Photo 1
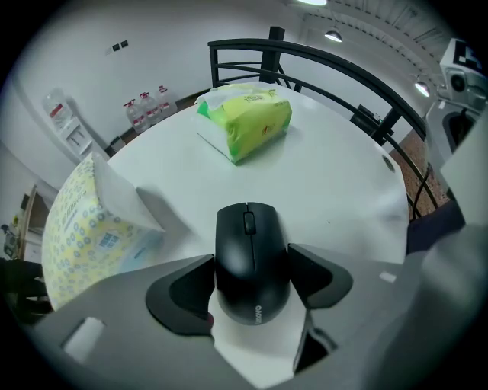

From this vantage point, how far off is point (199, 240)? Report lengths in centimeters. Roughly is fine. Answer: I'd estimate 11 cm.
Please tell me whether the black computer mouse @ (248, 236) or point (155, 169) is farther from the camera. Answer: It's point (155, 169).
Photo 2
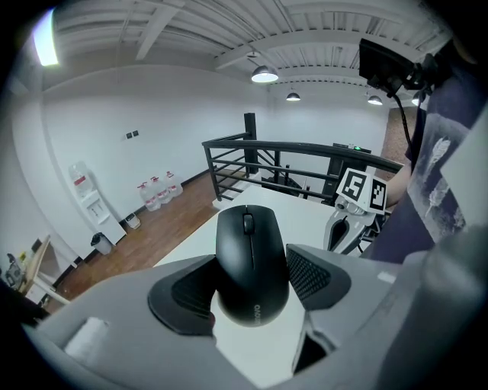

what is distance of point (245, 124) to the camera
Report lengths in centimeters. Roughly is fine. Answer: 195 cm.
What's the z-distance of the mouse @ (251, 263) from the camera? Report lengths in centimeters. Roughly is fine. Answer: Around 9 cm.
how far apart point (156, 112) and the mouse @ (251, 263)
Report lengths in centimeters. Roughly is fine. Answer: Just about 268 cm.
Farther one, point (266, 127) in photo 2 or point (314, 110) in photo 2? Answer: Point (266, 127) in photo 2 sits farther back.
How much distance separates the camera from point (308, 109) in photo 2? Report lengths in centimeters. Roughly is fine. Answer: Roughly 347 cm.
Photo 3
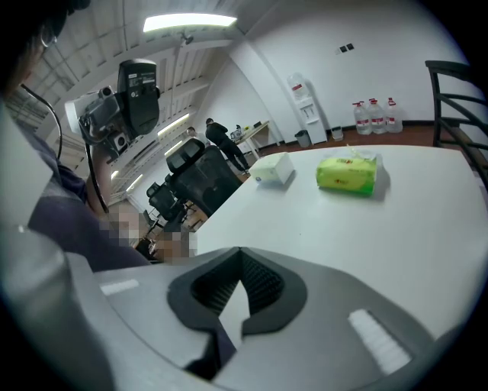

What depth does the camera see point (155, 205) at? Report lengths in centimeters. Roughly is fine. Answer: It's about 198 cm away.
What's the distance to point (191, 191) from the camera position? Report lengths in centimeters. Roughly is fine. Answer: Around 95 cm.
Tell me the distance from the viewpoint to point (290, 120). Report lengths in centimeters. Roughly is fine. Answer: The camera is 217 cm from point (290, 120).
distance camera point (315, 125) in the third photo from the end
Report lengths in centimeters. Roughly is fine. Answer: That's 23 cm.
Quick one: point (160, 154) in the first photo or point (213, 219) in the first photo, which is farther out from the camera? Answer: That's point (160, 154) in the first photo.
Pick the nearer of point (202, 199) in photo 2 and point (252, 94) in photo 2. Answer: Point (202, 199) in photo 2 is in front.
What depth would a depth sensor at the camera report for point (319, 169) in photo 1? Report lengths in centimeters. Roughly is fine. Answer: 16 cm.
